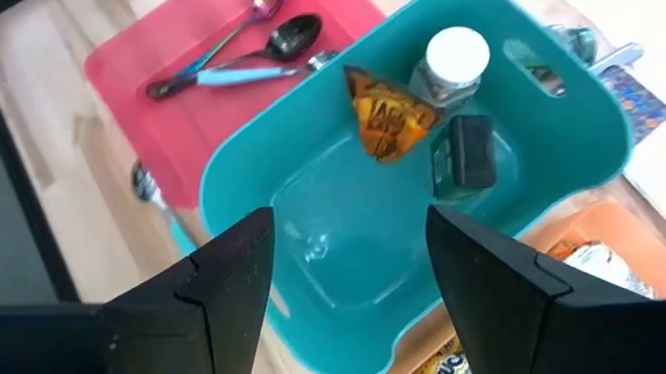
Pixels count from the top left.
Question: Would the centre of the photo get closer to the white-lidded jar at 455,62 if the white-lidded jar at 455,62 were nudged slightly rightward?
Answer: no

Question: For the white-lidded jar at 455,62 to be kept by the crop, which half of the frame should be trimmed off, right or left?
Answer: left

